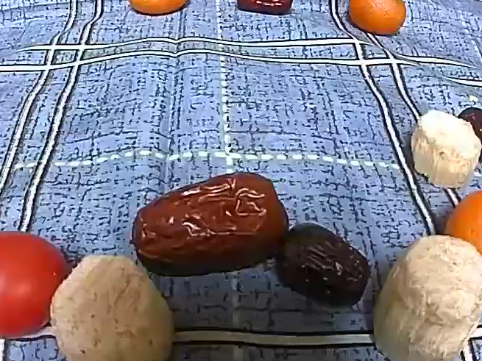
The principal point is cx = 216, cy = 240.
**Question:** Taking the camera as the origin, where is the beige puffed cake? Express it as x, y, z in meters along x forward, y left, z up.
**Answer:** (0.101, 0.024, -0.017)

